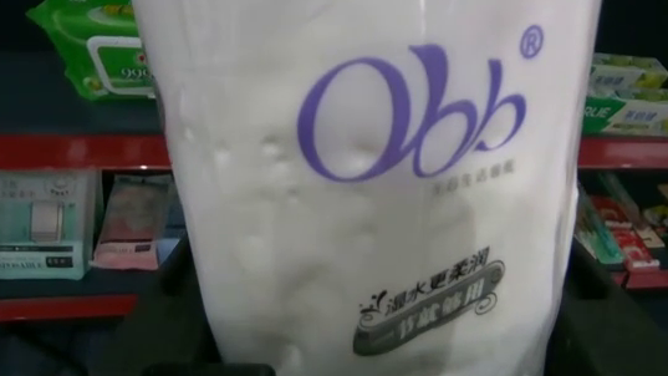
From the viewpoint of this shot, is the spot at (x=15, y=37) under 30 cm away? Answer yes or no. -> No
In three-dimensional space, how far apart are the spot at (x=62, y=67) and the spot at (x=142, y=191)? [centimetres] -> roughly 39.9 cm
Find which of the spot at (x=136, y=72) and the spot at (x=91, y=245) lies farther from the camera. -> The spot at (x=91, y=245) is further away.
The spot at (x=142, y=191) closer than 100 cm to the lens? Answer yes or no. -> Yes
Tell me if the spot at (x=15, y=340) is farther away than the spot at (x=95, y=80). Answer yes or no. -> Yes
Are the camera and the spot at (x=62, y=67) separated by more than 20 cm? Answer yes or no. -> Yes
